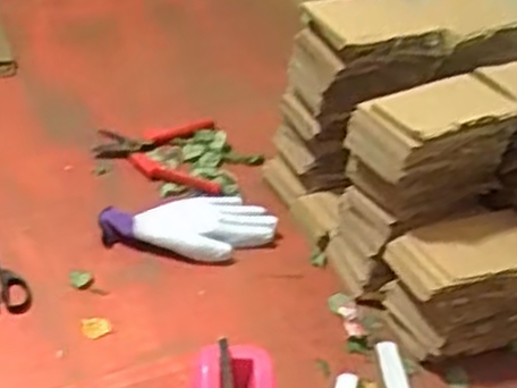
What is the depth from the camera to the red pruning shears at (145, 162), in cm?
110.7
